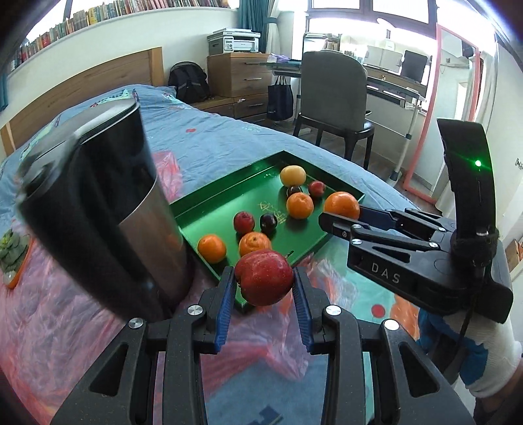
**To make the red apple seen at (264, 273)'s bounding box enclose the kettle seen at (91, 198) as well, do you extend it on the left or right side?**
left

**If this image had been mistakenly mirrored left-to-right, on which side of the red apple seen at (264, 273) would the kettle seen at (91, 198) appear, right or left?**
right

**Reading the picture downward from its upper edge, which comes last, the red apple seen at (264, 273) or the kettle seen at (91, 198)?**
the red apple

